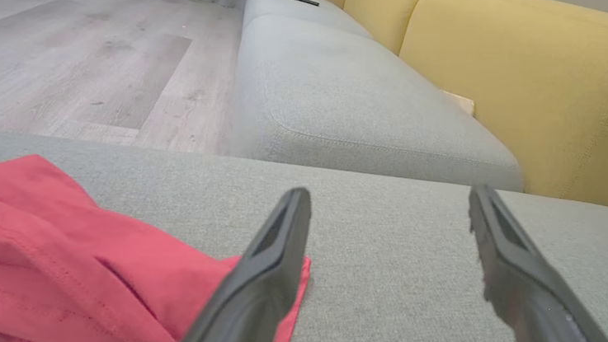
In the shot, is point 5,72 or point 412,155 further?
point 5,72

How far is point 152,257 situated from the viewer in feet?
0.755

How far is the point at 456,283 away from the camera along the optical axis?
32.0cm

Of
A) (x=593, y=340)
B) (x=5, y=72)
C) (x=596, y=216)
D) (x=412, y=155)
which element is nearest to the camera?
(x=593, y=340)

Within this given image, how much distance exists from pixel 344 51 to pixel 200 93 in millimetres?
712

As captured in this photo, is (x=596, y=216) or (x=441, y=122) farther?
(x=441, y=122)

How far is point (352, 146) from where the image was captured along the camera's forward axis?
69.3cm

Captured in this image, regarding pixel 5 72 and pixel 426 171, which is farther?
pixel 5 72

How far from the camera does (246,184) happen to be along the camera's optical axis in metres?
0.413

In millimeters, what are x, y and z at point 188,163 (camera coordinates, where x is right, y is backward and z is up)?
(-112, -430, 8)

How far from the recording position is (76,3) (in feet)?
7.995

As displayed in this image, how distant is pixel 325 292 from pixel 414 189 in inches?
9.02

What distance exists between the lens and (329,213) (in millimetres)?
388

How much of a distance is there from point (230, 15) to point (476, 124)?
9.071 feet

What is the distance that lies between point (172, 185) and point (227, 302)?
1.076 ft

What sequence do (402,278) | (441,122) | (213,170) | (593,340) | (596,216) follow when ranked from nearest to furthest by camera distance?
1. (593,340)
2. (402,278)
3. (213,170)
4. (596,216)
5. (441,122)

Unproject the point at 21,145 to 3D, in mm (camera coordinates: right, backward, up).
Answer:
(-254, -415, 24)

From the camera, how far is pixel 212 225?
0.342 metres

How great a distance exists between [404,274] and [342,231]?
0.226 ft

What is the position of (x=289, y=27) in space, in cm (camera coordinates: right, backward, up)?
(-4.4, -129.8, 45.4)

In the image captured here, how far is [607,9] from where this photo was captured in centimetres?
100.3

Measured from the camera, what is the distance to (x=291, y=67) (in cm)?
91.9

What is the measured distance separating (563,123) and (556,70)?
0.126 metres
